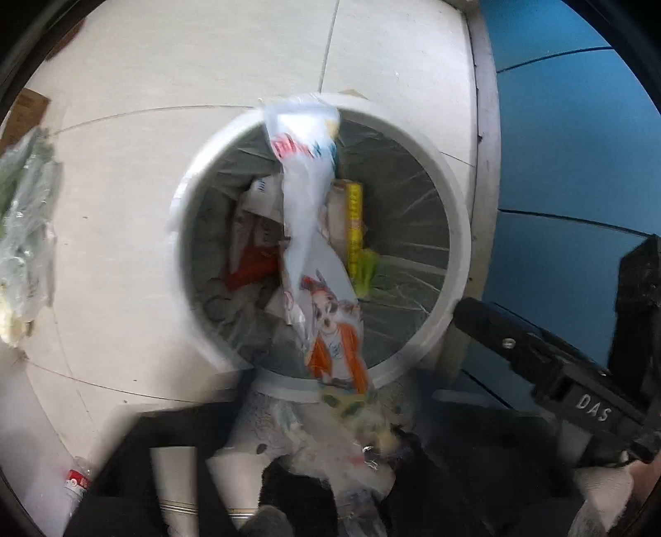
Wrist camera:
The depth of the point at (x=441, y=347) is 56 centimeters.
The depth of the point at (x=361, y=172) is 25 centimeters.
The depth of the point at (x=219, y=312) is 20 centimeters.
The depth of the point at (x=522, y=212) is 35 centimeters.
